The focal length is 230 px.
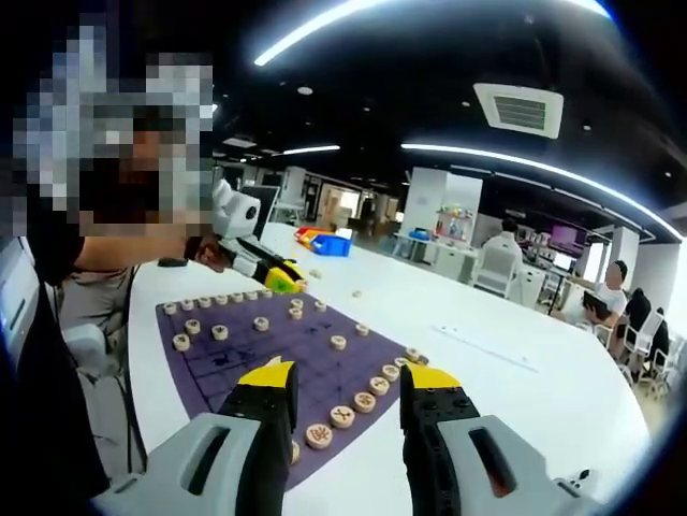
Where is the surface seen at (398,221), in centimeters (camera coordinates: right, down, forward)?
(124.7, -94.4, 544.6)

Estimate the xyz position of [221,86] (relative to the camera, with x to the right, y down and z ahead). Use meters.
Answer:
(-1.999, -2.744, 2.355)

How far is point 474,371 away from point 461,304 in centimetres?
39.3

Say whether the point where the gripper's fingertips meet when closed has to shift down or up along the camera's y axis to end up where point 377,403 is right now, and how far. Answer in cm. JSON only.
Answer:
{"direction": "down", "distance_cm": 13.2}

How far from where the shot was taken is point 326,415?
0.723 ft

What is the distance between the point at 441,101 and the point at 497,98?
0.84 m

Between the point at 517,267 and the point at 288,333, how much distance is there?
2.75 meters

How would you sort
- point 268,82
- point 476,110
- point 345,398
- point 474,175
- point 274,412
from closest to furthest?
point 274,412
point 345,398
point 476,110
point 268,82
point 474,175

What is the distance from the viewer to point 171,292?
38.1cm

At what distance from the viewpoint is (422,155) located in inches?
179.95

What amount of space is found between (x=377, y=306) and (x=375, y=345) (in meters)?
0.18

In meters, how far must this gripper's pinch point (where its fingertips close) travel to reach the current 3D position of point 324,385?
0.19

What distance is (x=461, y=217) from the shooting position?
3.60 meters

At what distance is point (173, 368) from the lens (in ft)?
0.68

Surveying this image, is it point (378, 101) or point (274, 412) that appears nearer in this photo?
point (274, 412)

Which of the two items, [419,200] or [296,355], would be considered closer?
[296,355]

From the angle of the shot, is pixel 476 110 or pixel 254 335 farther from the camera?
pixel 476 110

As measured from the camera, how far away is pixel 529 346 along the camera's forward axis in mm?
436

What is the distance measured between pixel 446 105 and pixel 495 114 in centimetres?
68.8

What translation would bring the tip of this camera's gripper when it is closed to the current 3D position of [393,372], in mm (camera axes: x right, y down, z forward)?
(57, 115, 182)

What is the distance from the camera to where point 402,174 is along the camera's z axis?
208.06 inches

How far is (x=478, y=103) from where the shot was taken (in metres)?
1.85

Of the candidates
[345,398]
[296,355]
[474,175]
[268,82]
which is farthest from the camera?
[474,175]

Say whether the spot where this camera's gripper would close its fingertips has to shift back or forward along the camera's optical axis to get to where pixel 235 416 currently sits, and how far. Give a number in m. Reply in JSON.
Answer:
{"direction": "back", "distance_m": 0.070}

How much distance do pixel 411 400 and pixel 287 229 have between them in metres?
1.61

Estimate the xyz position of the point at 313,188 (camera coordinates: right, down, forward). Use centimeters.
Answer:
(-83.3, -174.2, 528.6)

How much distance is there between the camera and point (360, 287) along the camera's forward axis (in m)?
0.69
